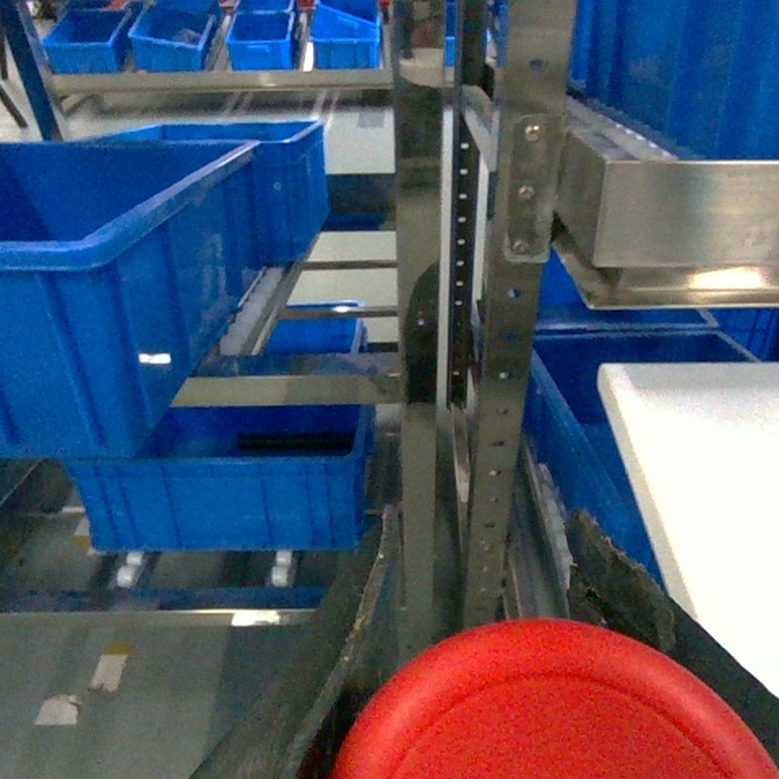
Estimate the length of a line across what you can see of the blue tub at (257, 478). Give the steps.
Physical span ≈ 41.0 cm
Edge pixels: (75, 480), (364, 477)
Span in pixels = √((364 − 75)² + (480 − 477)²) = 289 px
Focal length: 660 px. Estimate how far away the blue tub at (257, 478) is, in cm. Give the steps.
Depth = focal length × physical span ÷ span in pixels = 660 × 41.0 ÷ 289 = 93.6 cm
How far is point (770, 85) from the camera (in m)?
0.399
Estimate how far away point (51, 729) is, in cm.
106.3
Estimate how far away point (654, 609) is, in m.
0.071
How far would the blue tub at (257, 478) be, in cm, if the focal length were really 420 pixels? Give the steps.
Depth = focal length × physical span ÷ span in pixels = 420 × 41.0 ÷ 289 = 59.6 cm
